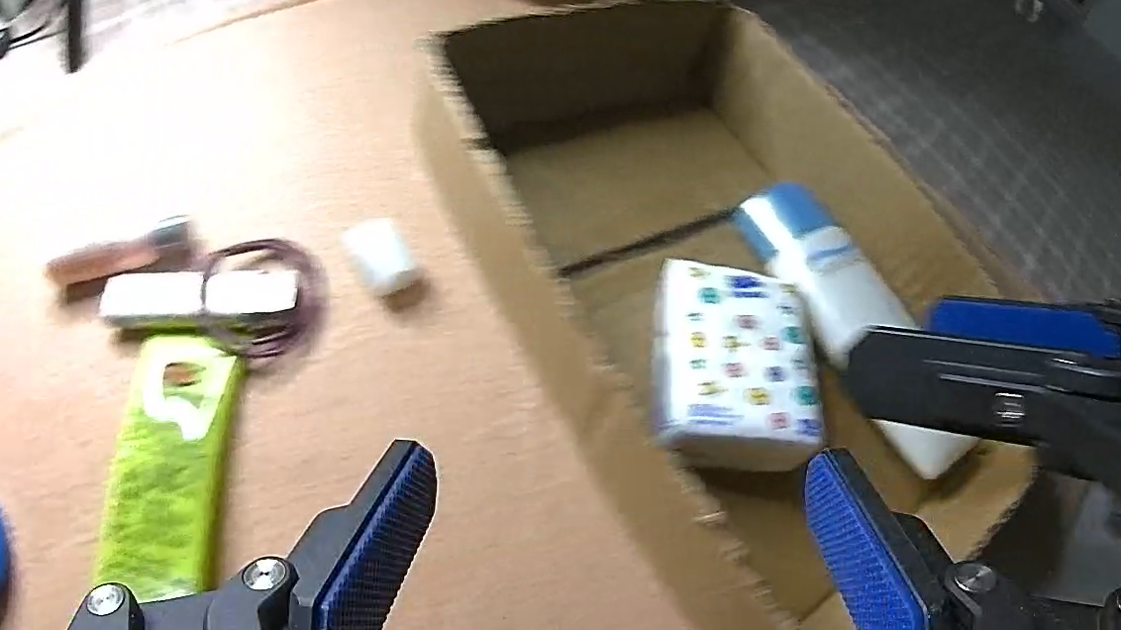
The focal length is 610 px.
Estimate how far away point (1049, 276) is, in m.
0.367
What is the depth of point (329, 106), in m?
0.265
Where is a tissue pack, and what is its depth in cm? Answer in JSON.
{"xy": [731, 372], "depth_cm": 20.4}
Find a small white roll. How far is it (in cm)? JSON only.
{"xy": [380, 252], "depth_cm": 22.1}
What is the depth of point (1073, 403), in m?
0.079
